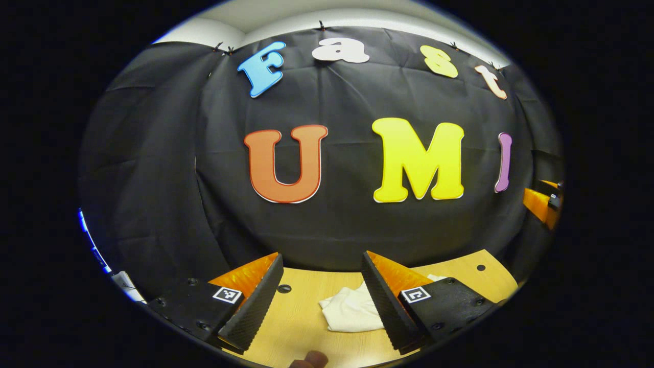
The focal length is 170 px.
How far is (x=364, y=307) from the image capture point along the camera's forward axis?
12.12 inches

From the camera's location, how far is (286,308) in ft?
1.072

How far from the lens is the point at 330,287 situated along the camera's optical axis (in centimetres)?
42.3

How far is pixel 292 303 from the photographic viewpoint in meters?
0.349

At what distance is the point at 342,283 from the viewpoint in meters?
0.439

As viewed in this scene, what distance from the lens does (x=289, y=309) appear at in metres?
0.325

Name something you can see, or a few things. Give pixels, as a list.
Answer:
- pale wood-grain tabletop (302,326)
- cream-white soft knit garment (350,312)

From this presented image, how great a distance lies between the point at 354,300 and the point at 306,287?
0.530ft

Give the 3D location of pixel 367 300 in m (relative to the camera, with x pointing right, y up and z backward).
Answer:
(0.114, -0.349, -0.334)

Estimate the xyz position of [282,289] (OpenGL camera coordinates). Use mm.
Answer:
(-137, -365, -413)

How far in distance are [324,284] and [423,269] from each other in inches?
12.94

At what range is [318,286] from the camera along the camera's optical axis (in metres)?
0.431

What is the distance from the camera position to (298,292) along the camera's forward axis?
401mm
